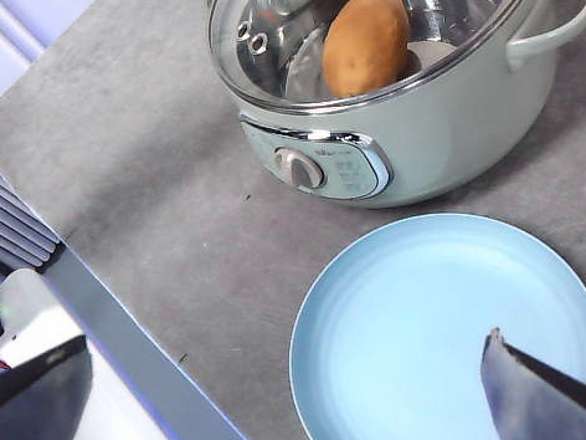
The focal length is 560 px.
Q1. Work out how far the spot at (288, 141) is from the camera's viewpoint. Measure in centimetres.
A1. 38.5 centimetres

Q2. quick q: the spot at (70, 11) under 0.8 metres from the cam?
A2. no

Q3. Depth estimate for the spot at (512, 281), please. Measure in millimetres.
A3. 381 millimetres

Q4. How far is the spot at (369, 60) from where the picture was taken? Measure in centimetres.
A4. 41.8 centimetres

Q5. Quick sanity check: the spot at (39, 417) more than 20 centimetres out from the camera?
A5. no

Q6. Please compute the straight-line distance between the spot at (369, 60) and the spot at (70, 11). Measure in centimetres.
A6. 127.9 centimetres

